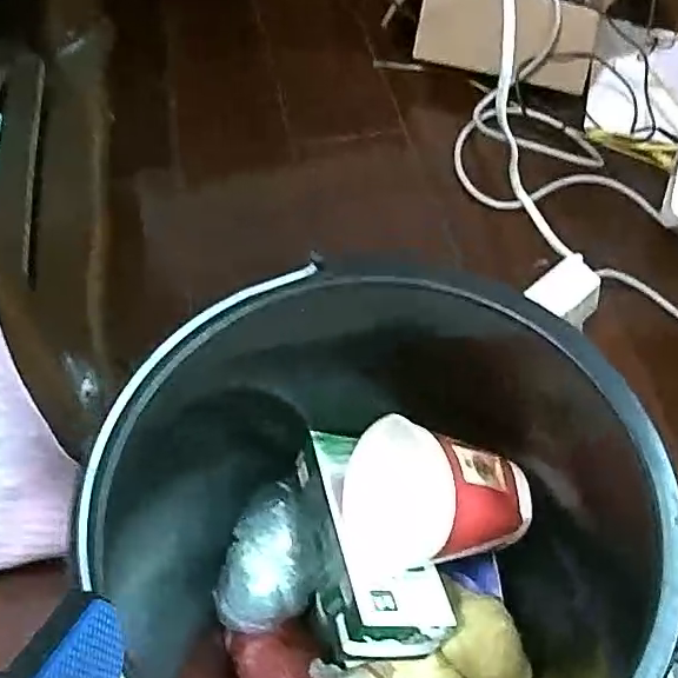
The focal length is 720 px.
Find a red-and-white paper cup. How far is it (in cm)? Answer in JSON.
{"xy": [420, 498], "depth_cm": 33.9}
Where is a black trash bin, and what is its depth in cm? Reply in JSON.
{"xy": [330, 349], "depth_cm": 35.7}
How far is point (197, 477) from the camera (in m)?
0.357
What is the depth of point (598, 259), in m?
0.653
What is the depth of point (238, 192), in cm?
66.0
